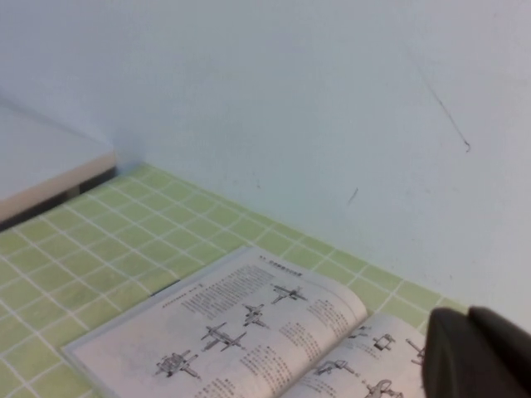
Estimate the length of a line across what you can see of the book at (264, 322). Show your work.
Real size ≈ 30.0 cm
Endpoints: (107, 322), (405, 322)
Size in the image = 405 - 107 = 298 px
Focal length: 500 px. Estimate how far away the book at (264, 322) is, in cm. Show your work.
Depth = focal length * real size / size in the image = 500 * 30.0 / 298 = 50.3 cm
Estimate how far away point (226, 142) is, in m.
0.66
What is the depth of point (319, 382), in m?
0.45
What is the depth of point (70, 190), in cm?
75.8
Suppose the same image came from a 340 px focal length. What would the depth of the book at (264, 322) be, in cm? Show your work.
Depth = focal length * real size / size in the image = 340 * 30.0 / 298 = 34.2 cm
